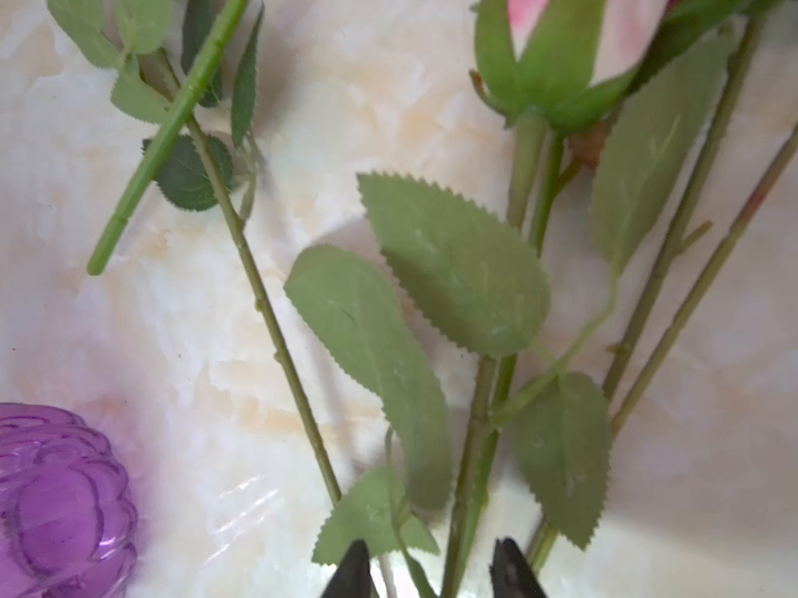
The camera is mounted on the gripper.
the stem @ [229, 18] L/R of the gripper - left
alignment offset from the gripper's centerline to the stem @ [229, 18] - left by 6 cm and up by 11 cm
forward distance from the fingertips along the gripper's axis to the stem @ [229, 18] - 10 cm
